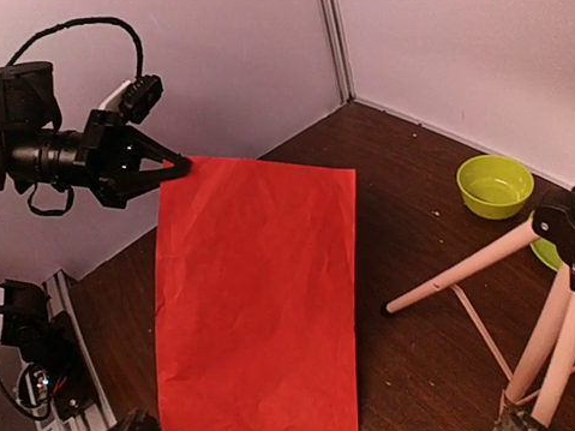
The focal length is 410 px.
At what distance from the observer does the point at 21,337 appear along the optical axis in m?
0.44

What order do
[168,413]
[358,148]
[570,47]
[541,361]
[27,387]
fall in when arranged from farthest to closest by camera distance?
[358,148] → [27,387] → [570,47] → [168,413] → [541,361]

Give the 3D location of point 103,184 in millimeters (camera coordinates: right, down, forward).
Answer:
(-177, -30, 366)

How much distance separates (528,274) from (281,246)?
0.32m

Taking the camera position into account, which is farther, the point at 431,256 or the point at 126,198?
the point at 431,256

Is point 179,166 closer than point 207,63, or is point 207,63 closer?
point 179,166

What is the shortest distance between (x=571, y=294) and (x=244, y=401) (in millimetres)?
338

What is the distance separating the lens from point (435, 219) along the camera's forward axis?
56.7 cm

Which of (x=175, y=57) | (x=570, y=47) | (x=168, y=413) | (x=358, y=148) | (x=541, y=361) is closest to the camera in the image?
(x=541, y=361)

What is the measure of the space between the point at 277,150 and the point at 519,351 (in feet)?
1.87

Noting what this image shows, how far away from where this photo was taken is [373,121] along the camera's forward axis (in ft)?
2.62

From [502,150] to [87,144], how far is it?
63.8 centimetres

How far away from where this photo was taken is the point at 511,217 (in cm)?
52.9

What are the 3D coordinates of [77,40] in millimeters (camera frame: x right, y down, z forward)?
(-337, -275, 548)

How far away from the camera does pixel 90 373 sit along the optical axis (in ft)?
1.69

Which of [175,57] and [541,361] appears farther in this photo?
[175,57]

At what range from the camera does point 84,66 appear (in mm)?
575

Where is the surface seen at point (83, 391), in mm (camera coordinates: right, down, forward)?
(-286, 241, 480)

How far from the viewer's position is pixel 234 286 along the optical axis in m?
0.40

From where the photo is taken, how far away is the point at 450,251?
0.52 meters

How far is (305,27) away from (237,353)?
658 millimetres

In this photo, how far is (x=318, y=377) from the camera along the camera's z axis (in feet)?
1.33

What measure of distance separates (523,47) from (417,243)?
340 millimetres
